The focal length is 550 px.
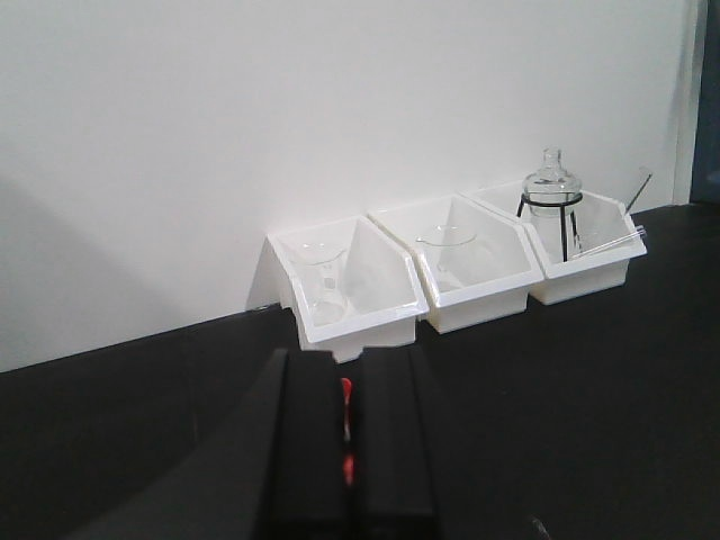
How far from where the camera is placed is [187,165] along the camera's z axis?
74.9cm

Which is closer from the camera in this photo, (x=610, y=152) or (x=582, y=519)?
(x=582, y=519)

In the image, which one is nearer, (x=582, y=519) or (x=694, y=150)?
(x=582, y=519)

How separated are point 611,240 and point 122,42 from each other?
0.69 meters

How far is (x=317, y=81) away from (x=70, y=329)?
482 mm

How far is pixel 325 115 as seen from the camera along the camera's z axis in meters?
0.79

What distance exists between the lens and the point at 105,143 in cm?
70.9

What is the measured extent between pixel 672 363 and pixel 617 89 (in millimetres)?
513

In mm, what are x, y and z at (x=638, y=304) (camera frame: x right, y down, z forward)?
(377, 77, 726)

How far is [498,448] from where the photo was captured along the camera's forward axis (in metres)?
0.52

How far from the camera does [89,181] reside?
71.7 cm

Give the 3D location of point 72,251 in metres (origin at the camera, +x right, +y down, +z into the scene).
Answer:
(-0.364, 0.009, 0.738)

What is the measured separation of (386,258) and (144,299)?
348mm

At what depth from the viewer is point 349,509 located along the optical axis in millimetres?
75

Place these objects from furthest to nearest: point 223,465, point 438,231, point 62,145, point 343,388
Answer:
1. point 438,231
2. point 62,145
3. point 343,388
4. point 223,465

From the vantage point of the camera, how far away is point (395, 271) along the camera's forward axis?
70.7 cm

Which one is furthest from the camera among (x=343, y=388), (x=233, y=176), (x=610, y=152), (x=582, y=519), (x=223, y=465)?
(x=610, y=152)

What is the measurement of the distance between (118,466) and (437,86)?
0.64 metres

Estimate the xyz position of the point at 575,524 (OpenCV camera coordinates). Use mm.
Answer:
(178, 220, 438)

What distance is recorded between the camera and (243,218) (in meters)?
0.80

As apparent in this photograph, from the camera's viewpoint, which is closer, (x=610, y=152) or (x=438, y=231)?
(x=438, y=231)

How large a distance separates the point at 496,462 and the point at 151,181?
1.772 ft

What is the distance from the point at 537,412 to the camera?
56.0 cm
